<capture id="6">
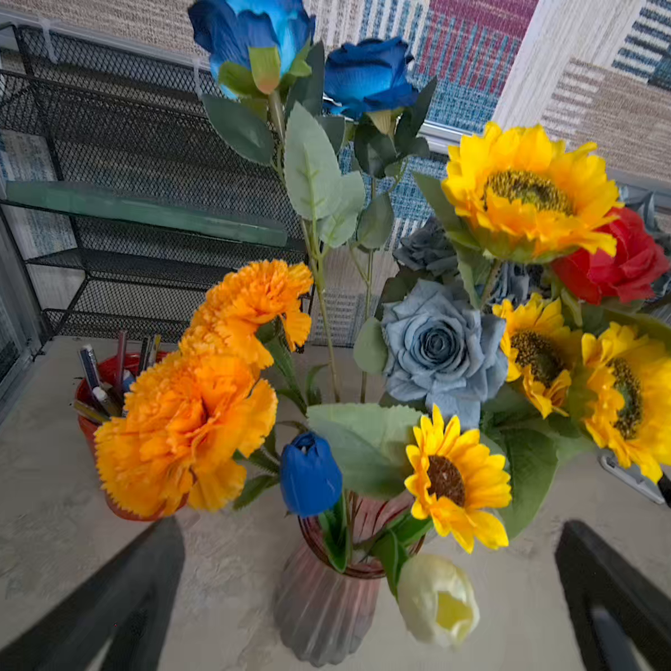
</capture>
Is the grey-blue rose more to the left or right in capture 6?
Right.
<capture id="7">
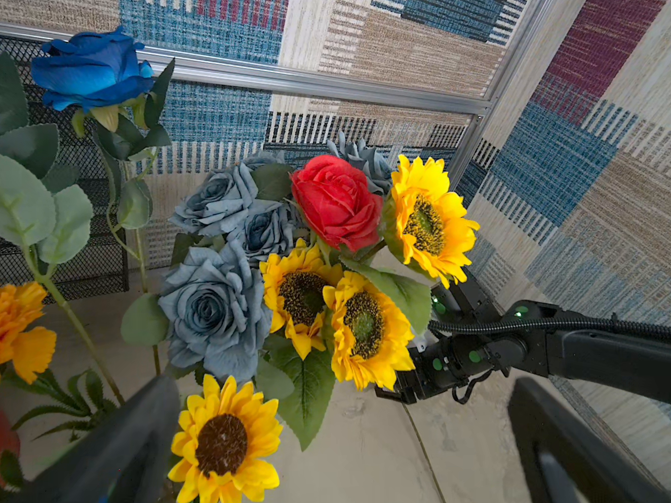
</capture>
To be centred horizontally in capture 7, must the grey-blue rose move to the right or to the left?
Right.
